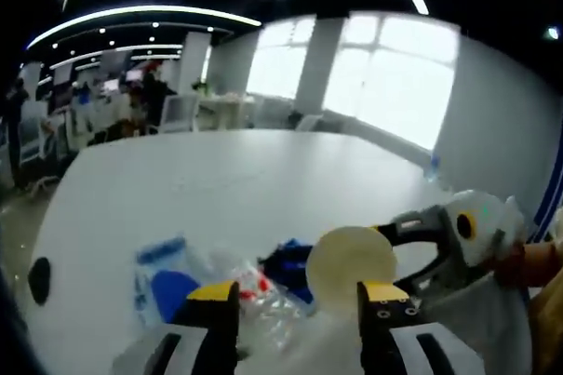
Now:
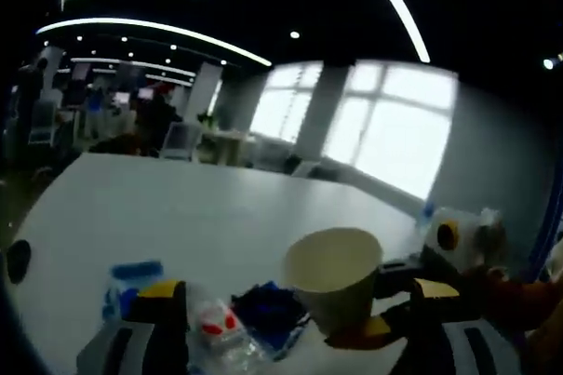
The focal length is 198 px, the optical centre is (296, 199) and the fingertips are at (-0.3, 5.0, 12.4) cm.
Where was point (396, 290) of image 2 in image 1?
[414, 239]
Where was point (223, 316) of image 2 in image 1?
[255, 280]
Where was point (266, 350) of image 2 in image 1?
[300, 306]
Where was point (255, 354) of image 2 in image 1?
[290, 313]
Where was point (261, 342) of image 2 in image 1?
[294, 300]
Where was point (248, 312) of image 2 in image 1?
[277, 271]
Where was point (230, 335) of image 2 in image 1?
[264, 298]
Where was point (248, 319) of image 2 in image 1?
[279, 279]
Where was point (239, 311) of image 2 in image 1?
[269, 272]
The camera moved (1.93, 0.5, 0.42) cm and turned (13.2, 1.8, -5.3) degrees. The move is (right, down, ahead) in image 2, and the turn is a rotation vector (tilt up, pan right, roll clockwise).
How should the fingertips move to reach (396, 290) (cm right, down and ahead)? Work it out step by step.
Match in image 1: (414, 239)
Lens distortion: too large to triangulate
Depth: about 18.1 cm
Right of the camera: about 11.1 cm
Down from the camera: about 10.1 cm
Offset = (right, down, depth) - fingertips = (11.1, 10.1, 18.1) - (-0.3, 5.0, 12.4) = (11.4, 5.1, 5.7) cm
Between the fingers? no
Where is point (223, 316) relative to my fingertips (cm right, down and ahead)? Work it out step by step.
Match in image 1: (255, 280)
Lens distortion: too large to triangulate
Depth: about 20.2 cm
Right of the camera: about -9.0 cm
Down from the camera: about 14.5 cm
Offset = (right, down, depth) - fingertips = (-9.0, 14.5, 20.2) - (-0.3, 5.0, 12.4) = (-8.7, 9.5, 7.8) cm
Between the fingers? no
